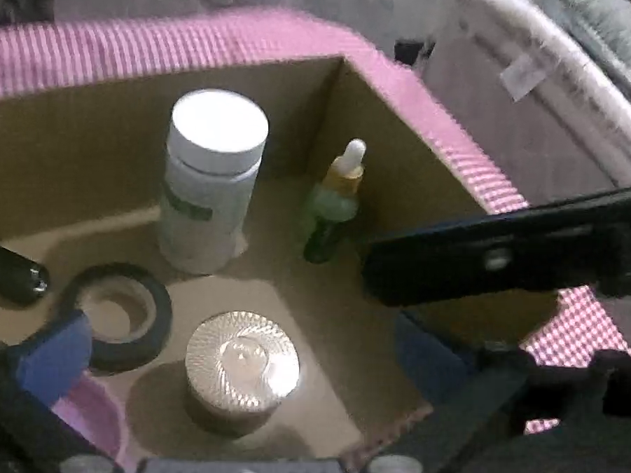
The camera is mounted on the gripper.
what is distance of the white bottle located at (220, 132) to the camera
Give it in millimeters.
265 mm or so.
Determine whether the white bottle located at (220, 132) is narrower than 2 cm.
No.
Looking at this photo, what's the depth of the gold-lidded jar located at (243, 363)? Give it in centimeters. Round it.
About 25 cm from the camera.
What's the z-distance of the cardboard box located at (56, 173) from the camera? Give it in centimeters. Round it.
The cardboard box located at (56, 173) sits about 30 cm away.
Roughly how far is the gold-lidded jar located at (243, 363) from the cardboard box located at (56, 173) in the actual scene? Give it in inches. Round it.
About 6 in, straight-line.
